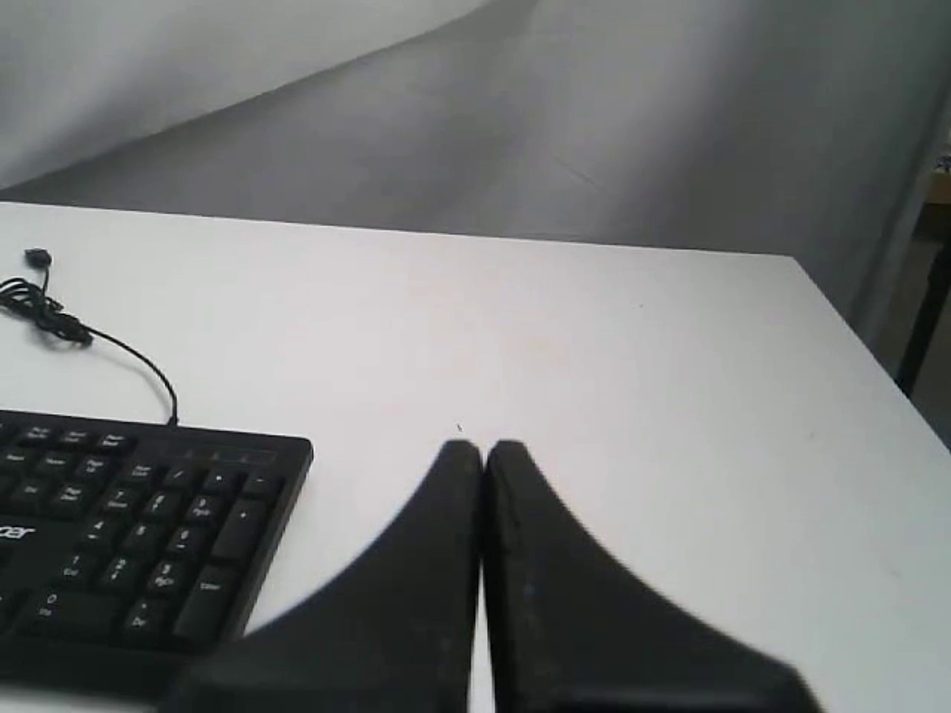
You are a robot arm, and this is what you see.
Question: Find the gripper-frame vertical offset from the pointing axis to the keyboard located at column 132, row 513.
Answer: 12.1 cm down.

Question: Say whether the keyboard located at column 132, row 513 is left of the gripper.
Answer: Yes.

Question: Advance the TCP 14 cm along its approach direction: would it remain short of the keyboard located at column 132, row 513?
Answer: Yes.

